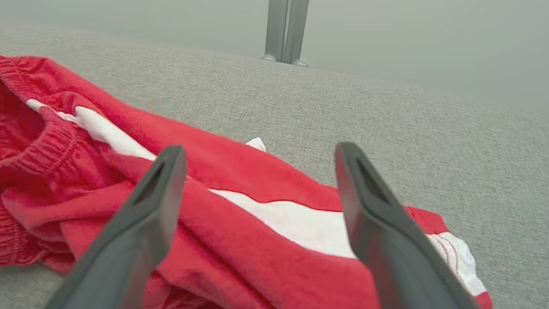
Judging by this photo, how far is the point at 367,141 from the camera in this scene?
333mm

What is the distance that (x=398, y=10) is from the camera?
2.188 feet

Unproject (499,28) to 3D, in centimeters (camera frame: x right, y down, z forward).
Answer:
(39.0, -21.9, 65.0)

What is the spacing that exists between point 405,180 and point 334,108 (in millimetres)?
108

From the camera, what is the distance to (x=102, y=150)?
0.201 metres

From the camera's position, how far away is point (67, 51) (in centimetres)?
41.5

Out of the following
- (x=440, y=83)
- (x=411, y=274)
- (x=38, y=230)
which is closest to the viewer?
(x=411, y=274)

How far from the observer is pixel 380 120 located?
36.5cm

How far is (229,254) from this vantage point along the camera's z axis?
17.4cm

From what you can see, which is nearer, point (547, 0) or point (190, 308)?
point (190, 308)

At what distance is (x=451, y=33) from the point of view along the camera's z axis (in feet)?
2.206

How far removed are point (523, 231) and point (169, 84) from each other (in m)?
0.325

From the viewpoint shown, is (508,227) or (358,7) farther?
(358,7)

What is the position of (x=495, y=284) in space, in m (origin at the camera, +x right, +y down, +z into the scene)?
(0.135, 0.079, 0.241)

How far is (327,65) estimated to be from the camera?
2.492 ft

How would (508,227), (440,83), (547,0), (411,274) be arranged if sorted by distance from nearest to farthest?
(411,274)
(508,227)
(547,0)
(440,83)

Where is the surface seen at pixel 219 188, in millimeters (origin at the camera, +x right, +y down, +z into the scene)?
(-32, 20, 215)

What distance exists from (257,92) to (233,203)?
211 millimetres

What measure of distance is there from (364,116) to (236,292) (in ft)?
0.798

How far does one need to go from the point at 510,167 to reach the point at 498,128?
0.226ft

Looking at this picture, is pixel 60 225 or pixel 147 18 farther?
pixel 147 18

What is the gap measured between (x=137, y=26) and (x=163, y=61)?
1.459 feet

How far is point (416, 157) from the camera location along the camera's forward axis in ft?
1.067
